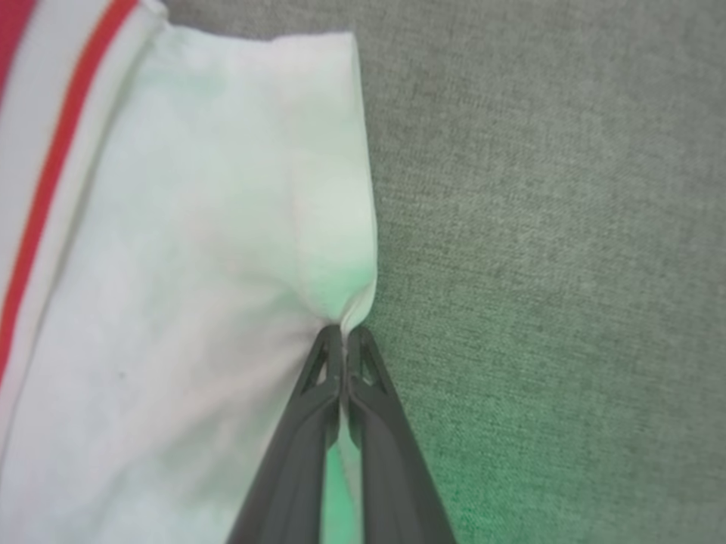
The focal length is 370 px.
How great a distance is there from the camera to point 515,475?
0.380 feet

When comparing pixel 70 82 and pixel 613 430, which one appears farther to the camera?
pixel 613 430

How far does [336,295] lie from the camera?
0.321 ft

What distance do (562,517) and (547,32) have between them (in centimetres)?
15.6

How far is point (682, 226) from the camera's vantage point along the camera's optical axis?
0.420 feet

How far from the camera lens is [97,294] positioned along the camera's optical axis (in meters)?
0.094

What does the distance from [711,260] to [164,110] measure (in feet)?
0.582

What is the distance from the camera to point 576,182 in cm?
12.2

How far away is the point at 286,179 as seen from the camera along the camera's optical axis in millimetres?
98

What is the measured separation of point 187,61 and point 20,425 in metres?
0.107

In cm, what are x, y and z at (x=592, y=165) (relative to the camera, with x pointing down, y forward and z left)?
(-3.4, 12.4, -7.4)

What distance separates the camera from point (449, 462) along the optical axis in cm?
11.3

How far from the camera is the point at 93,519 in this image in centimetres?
9.2

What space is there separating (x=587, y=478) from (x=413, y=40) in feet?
0.485

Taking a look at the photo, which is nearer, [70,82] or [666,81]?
[70,82]

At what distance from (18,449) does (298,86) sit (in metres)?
0.122

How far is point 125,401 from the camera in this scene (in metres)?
0.094

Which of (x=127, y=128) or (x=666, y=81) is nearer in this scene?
(x=127, y=128)

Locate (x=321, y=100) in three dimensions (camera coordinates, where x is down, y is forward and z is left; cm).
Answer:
(-4.5, 9.8, 1.1)

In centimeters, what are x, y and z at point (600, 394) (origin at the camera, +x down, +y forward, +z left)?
(3.8, 12.1, -7.4)

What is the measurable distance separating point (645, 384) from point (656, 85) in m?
0.099
